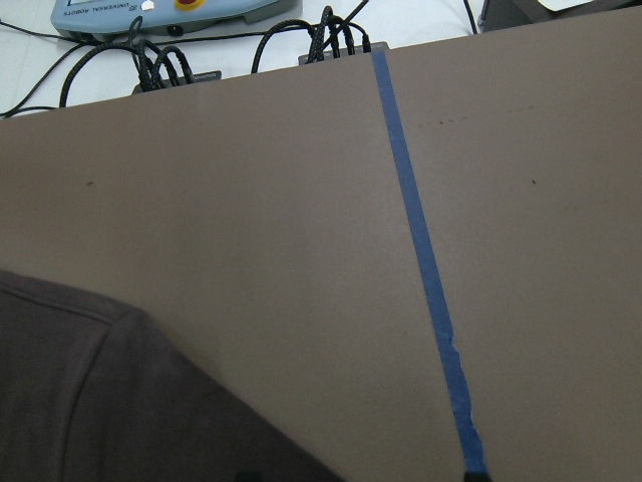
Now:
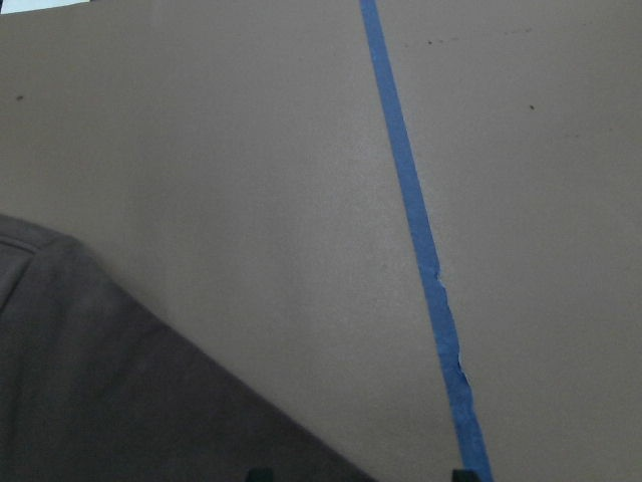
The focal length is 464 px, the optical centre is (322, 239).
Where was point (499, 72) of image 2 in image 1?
[503, 149]
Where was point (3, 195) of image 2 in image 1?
[81, 272]
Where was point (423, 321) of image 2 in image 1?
[440, 382]
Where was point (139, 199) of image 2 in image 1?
[195, 274]
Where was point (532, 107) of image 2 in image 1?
[533, 182]
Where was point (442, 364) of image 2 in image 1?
[457, 420]
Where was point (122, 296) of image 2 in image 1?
[185, 361]
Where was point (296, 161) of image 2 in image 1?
[326, 236]
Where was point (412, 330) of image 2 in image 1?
[430, 390]
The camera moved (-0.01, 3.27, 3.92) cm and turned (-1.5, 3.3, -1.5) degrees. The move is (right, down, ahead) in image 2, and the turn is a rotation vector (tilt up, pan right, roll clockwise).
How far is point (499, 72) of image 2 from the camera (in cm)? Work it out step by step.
Match in image 1: (503, 149)
Lens distortion: small
Without the rotation = (503, 149) rotated by (1.5, -3.3, 1.5) degrees = (476, 143)
Parallax in y = 143 - 72 = 71 px
Pixels from centre = 143 - 239 = -96 px
Depth = (focal length * move down - pixels from centre * move ahead) / parallax = (464 * 3.27 - (-96) * 3.92) / 71 = (1517.28 - (-376.32)) / 71 = 1893.6 / 71 = 26.7 cm
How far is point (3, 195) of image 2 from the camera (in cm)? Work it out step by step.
Match in image 1: (81, 272)
Lens distortion: small
Without the rotation = (81, 272) rotated by (1.5, -3.3, 1.5) degrees = (46, 254)
Parallax in y = 254 - 195 = 59 px
Pixels from centre = 254 - 239 = 15 px
Depth = (focal length * move down - pixels from centre * move ahead) / parallax = (464 * 3.27 - 15 * 3.92) / 59 = (1517.28 - 58.8) / 59 = 1458.48 / 59 = 24.7 cm
